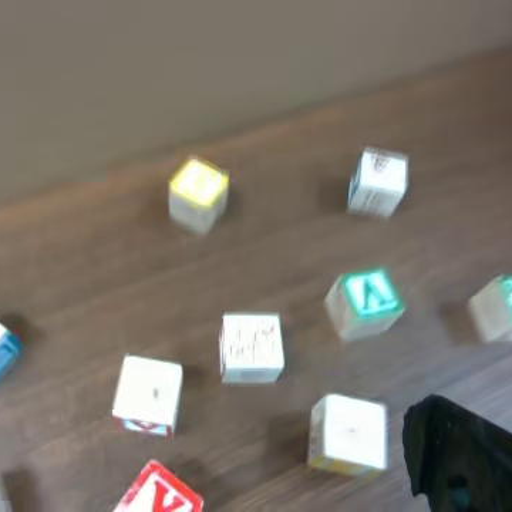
- Does the plain cube seen at 350,433 have a width larger than 1.9cm? True or false?
- true
- Camera-to-pale cube seen at 148,394 range?
- around 22.6cm
